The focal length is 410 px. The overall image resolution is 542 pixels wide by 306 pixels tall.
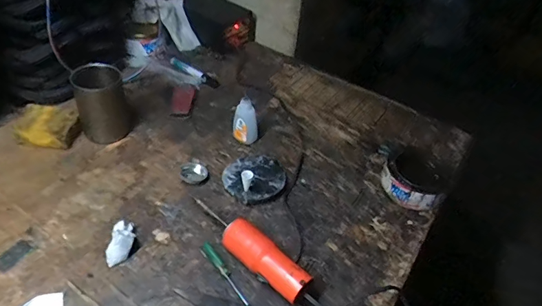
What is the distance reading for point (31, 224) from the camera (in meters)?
0.564

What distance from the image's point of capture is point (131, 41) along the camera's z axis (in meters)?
0.897

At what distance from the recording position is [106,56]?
0.853 metres

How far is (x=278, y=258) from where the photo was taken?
50.7cm

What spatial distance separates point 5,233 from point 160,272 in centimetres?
22.4

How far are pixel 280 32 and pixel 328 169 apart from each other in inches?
17.20

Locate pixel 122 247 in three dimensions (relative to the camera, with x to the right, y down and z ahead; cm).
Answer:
(-19.1, 12.1, 52.1)

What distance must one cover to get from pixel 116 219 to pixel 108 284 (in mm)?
101

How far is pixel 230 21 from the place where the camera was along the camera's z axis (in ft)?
3.063

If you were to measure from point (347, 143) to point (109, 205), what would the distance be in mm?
422

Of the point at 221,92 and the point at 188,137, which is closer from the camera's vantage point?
the point at 188,137

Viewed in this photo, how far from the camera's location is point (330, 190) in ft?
2.157

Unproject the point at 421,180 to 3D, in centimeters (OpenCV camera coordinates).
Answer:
(26.4, 4.8, 71.0)

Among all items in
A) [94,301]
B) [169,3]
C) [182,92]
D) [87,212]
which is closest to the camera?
[94,301]

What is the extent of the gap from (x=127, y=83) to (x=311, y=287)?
1.861 feet

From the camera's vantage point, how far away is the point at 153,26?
3.024 ft

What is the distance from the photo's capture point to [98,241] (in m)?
0.547

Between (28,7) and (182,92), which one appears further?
(182,92)

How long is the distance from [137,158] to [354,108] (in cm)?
43.6

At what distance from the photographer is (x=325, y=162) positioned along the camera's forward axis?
700 millimetres

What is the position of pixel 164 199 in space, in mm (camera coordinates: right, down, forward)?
(-161, 70, 614)

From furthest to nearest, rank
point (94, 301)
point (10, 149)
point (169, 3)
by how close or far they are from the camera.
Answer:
point (169, 3) > point (10, 149) > point (94, 301)

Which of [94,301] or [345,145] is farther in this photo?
[345,145]
